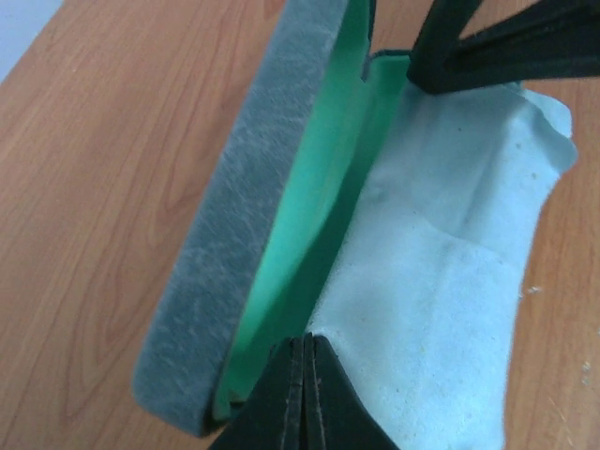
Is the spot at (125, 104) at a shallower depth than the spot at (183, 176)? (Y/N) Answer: N.
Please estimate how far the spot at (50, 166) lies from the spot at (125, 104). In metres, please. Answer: roughly 0.059 m
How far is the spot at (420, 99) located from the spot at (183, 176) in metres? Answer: It's about 0.121 m.
